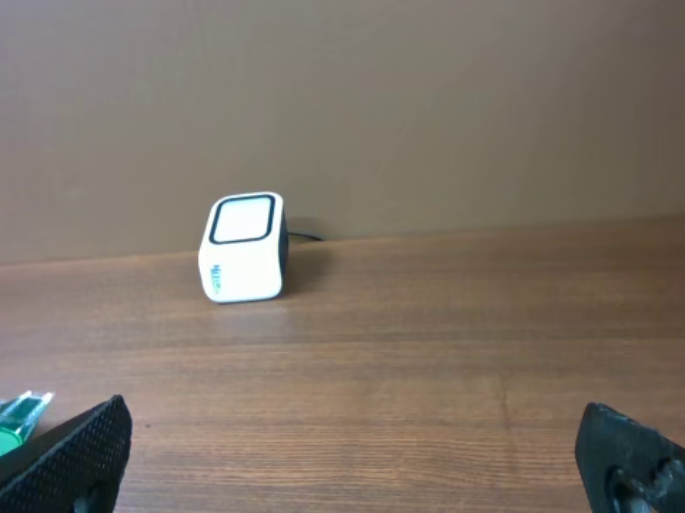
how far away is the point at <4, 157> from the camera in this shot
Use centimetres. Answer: About 64.4 cm.
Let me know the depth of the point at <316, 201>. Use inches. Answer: Looks like 24.5 in.
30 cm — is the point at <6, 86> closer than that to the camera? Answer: No
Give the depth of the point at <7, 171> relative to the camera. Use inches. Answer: Close to 25.7 in.
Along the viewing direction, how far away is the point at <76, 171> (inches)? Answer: 25.3 in from the camera.
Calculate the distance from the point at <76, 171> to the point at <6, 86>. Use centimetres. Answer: About 12.9 cm.
